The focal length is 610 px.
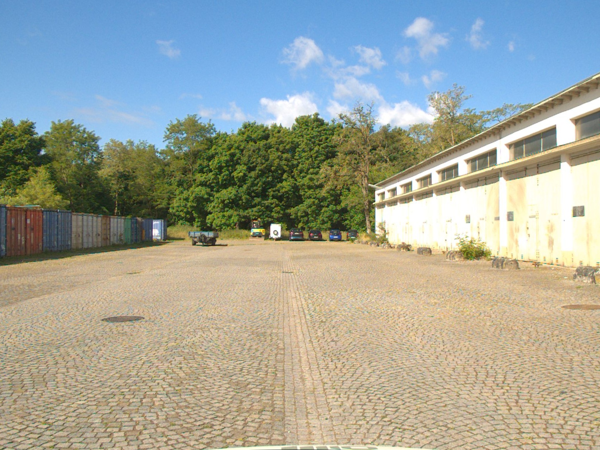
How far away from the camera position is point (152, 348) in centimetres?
802

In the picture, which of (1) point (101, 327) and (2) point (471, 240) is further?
(2) point (471, 240)

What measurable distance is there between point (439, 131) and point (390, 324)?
203ft

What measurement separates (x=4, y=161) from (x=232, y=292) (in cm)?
6383

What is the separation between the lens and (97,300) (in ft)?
46.2

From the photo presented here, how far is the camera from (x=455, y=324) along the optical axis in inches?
370

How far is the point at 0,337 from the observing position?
30.7 feet

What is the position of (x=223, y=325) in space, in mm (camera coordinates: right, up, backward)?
(-1271, -1582, -10026)

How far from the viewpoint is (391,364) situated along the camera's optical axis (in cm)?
701

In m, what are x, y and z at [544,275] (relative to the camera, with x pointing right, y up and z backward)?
(7.09, -1.40, -17.59)

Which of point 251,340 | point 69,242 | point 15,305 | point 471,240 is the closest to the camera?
point 251,340

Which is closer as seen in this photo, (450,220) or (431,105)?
(450,220)

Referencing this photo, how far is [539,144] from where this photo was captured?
76.9ft

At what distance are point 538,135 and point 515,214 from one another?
12.0 feet

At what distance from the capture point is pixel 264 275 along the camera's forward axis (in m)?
22.9

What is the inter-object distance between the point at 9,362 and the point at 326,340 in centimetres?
412

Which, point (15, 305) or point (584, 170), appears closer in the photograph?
point (15, 305)

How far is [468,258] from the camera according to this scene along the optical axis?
26.2 m

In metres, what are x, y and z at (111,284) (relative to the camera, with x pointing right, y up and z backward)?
(-6.12, -1.84, -19.70)

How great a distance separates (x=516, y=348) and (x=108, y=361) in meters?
5.00

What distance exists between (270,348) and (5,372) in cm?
318

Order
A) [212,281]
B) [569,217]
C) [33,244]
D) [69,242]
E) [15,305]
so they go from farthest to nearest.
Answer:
1. [69,242]
2. [33,244]
3. [569,217]
4. [212,281]
5. [15,305]

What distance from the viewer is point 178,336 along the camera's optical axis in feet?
29.2
